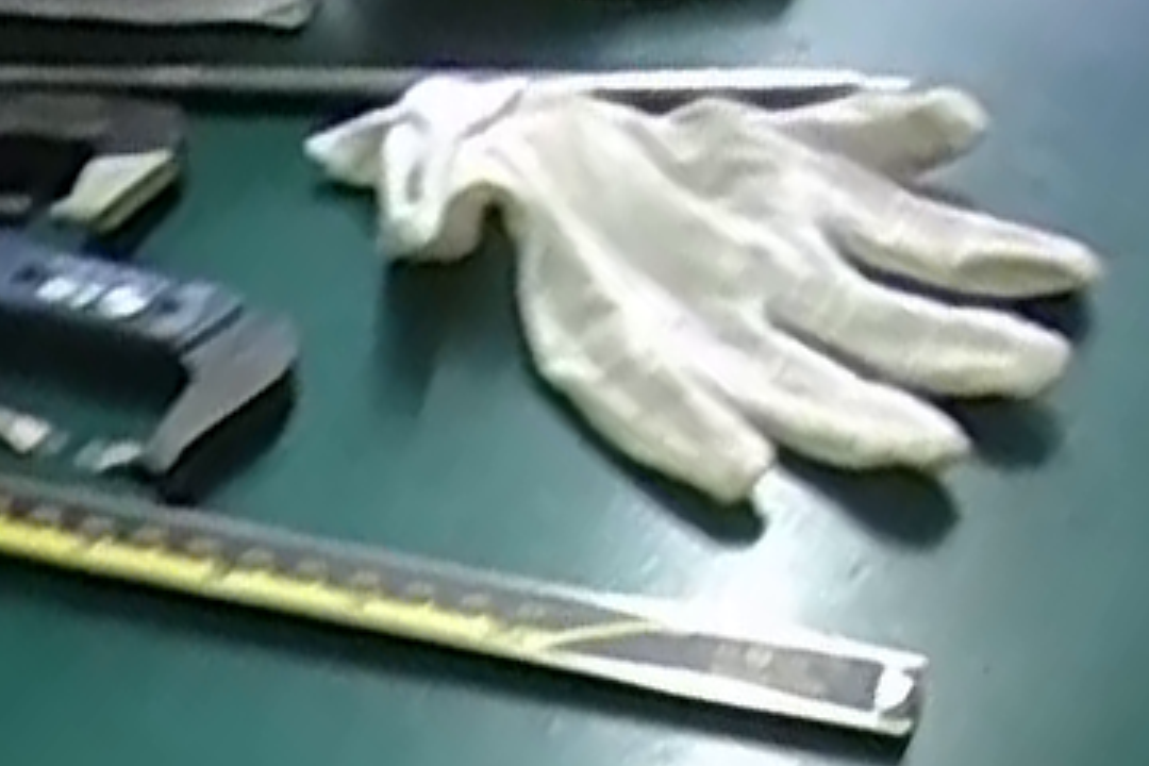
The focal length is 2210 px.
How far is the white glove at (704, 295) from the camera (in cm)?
44.9
